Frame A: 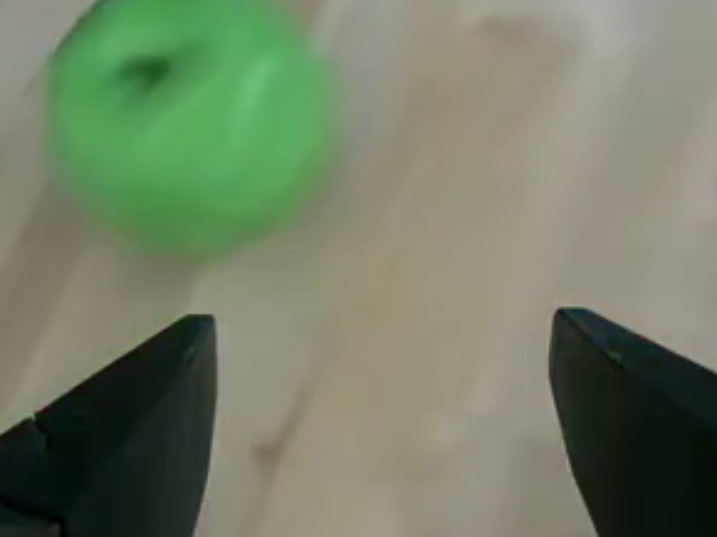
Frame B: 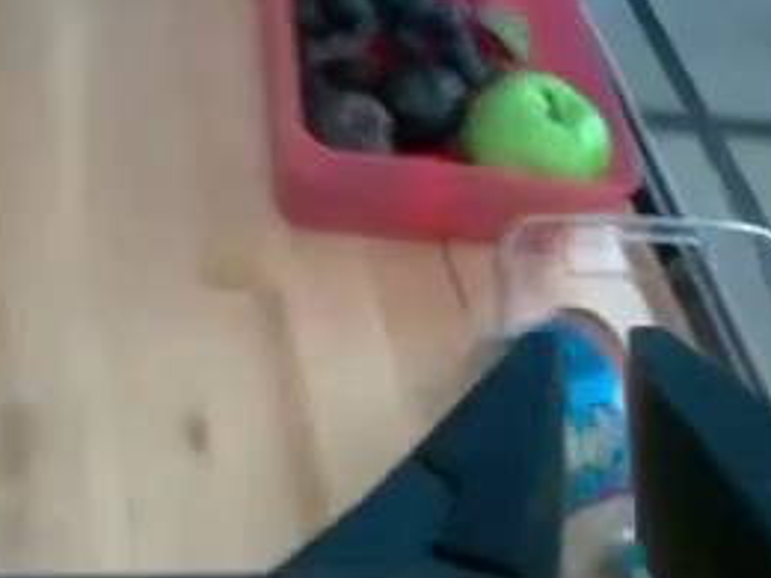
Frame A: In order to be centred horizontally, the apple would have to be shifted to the right.
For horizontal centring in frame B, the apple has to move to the left.
